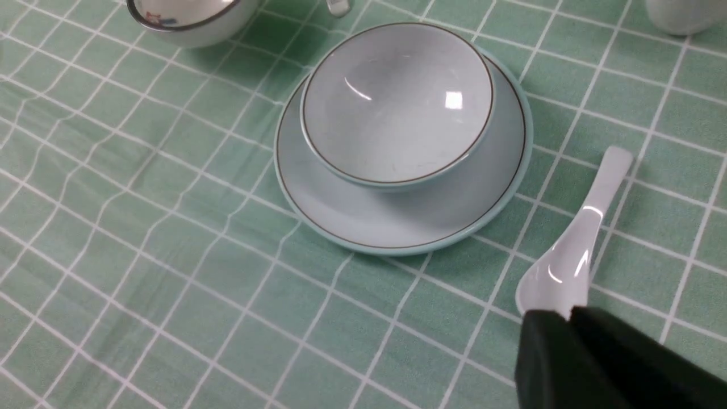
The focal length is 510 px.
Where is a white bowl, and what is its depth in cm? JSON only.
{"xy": [400, 91], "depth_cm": 37.7}
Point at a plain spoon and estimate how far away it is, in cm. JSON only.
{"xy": [554, 282], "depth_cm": 32.2}
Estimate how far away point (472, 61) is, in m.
0.343
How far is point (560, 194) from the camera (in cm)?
34.9
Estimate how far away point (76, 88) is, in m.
0.466
